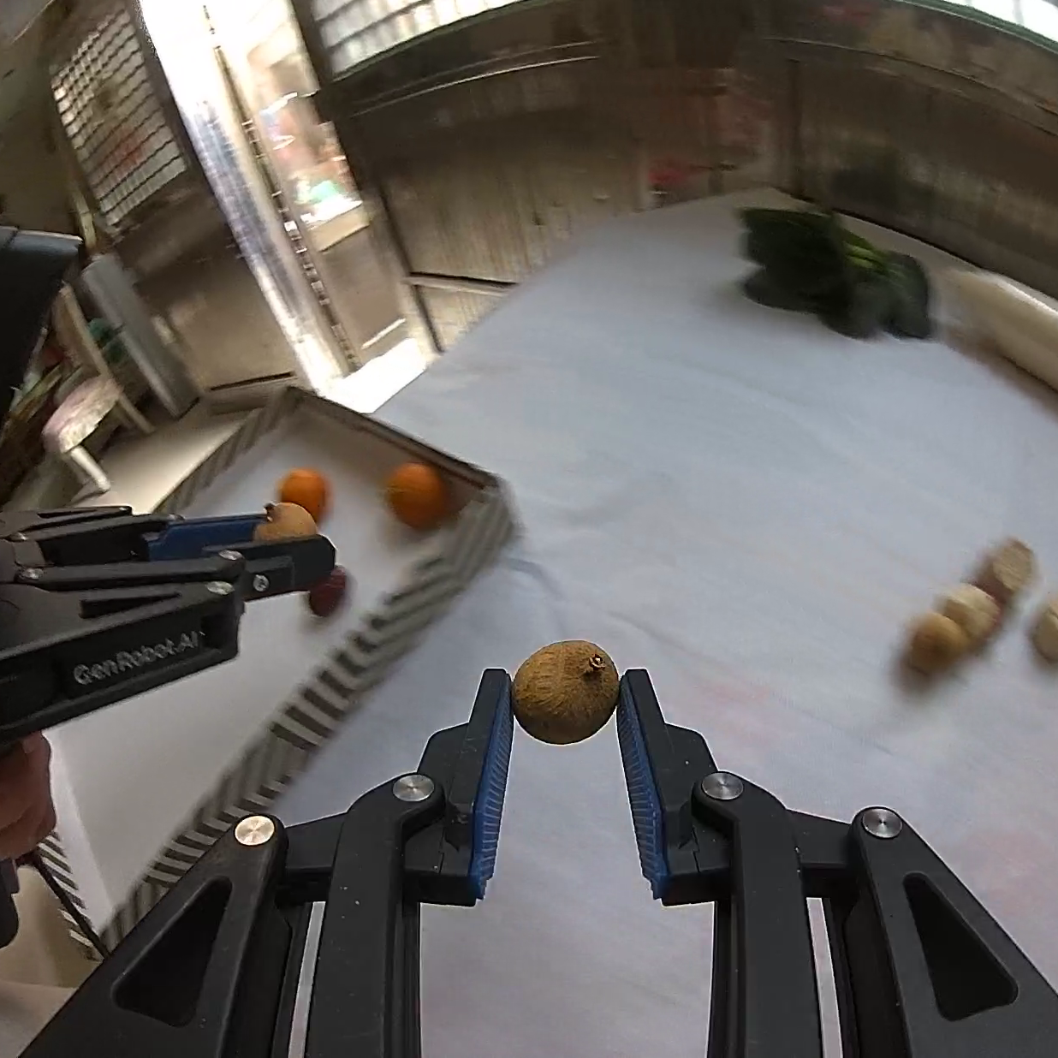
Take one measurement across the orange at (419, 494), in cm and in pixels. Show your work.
True span ≈ 2.8 cm
Edges: (393, 510), (441, 481)
Span in the image = √((441 − 393)² + (510 − 481)²) = 56 px
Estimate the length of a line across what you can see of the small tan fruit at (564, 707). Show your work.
True span ≈ 2.3 cm
Edges: (564, 641), (564, 743)
Span in the image = 743 − 641 = 102 px
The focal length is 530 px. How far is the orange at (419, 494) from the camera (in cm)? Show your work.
Depth = focal length × true span ÷ span in the image = 530 × 2.8 ÷ 56 = 26.5 cm
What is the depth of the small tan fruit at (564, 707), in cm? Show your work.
Depth = focal length × true span ÷ span in the image = 530 × 2.3 ÷ 102 = 12.0 cm
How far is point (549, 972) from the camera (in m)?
0.14
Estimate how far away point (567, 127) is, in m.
0.55
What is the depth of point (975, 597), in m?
0.17
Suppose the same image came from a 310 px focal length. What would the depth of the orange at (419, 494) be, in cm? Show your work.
Depth = focal length × true span ÷ span in the image = 310 × 2.8 ÷ 56 = 15.5 cm
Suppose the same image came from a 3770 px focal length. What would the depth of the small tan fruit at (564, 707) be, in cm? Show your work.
Depth = focal length × true span ÷ span in the image = 3770 × 2.3 ÷ 102 = 85.0 cm
